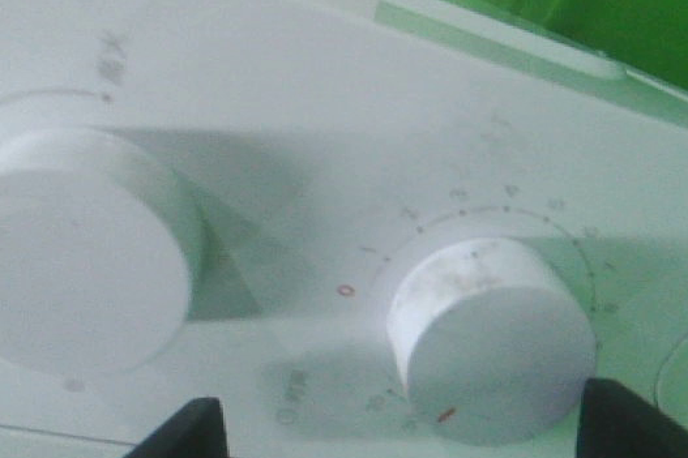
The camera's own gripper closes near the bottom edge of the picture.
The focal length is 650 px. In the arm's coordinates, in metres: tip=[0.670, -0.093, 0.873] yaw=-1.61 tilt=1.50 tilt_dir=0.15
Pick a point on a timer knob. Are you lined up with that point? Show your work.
Timer knob: at (491, 342)
Going straight down, the gripper lands at: (387, 434)
Offset right in the picture ≈ 0.025 m
Offset up in the picture ≈ 0.003 m
Picture right, in the arm's axes = (cos(yaw), sin(yaw)) = (cos(-1.61), sin(-1.61)) = (-0.039, -0.999)
Picture up, in the arm's axes = (-sin(yaw), cos(yaw)) = (0.999, -0.039)
Move = offset right × picture right + offset up × picture up = 0.025 × (-0.039, -0.999) + 0.003 × (0.999, -0.039) = (0.002, -0.025) m
New position = tip + move = (0.670, -0.093) + (0.002, -0.025) = (0.672, -0.118) m
Distance to move = √(0.002² + (-0.025)²) = 0.025 m
Lined up (within 0.02 m)? 0.025 ≥ 0.02, so no
